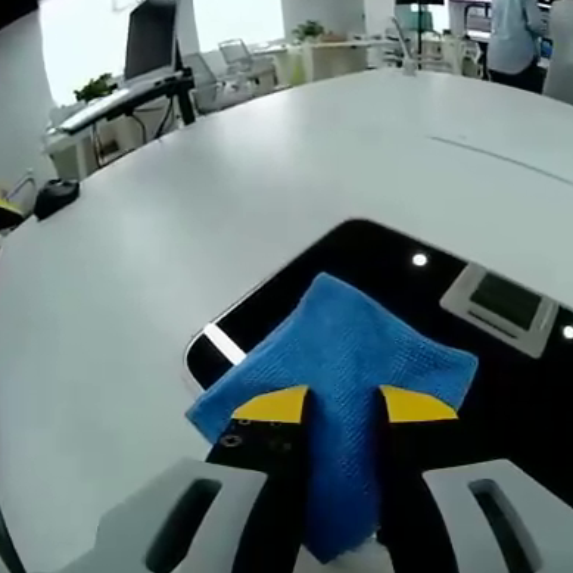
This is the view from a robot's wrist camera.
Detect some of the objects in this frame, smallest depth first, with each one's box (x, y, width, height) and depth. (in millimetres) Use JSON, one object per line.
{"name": "white desk", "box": [43, 69, 148, 111], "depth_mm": 1277}
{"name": "green potted plant", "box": [74, 74, 42, 29], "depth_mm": 1782}
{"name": "office chair", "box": [218, 38, 57, 58], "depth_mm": 3327}
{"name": "white desk", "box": [255, 38, 143, 47], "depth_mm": 3375}
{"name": "green potted plant", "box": [292, 21, 32, 22], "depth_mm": 3428}

